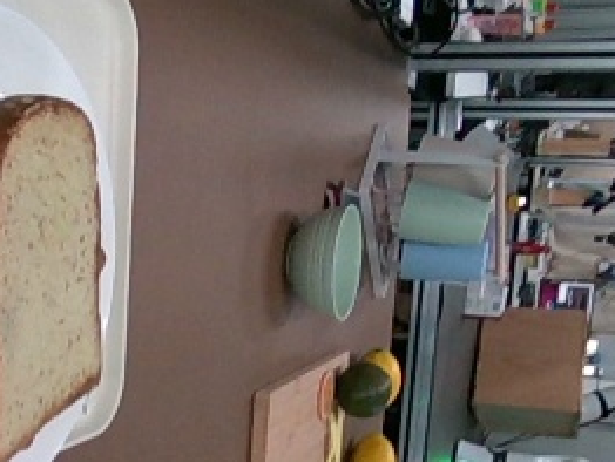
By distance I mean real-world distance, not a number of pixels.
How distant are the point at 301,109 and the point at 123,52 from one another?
404 millimetres

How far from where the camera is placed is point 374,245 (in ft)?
3.93

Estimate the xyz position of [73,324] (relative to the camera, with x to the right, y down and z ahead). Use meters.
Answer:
(-0.106, 0.042, 0.401)

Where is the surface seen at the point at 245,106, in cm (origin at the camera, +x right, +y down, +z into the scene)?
(-5.5, -10.4, 78.8)

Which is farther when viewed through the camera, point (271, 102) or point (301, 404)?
point (301, 404)

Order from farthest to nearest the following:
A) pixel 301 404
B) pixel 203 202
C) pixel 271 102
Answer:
pixel 301 404
pixel 271 102
pixel 203 202

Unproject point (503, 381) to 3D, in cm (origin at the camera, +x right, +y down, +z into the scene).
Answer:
(61.7, 48.8, 302.7)

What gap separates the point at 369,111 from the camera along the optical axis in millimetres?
1245

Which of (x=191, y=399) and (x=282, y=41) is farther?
(x=282, y=41)

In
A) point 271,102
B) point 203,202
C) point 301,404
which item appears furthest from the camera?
point 301,404

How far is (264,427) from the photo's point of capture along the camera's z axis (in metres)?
0.87

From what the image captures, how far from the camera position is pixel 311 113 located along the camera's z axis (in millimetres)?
984

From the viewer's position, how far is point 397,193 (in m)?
1.24

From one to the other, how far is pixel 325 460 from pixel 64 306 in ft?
2.48

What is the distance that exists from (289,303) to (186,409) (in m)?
0.28

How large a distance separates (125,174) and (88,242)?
16.8 centimetres

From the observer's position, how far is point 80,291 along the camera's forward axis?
0.41 metres

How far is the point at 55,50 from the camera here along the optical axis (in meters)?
0.45

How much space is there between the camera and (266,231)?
861 mm

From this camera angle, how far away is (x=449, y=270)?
126.7 centimetres

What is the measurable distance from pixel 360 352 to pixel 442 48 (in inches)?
20.34

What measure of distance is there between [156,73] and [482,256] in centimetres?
72.8
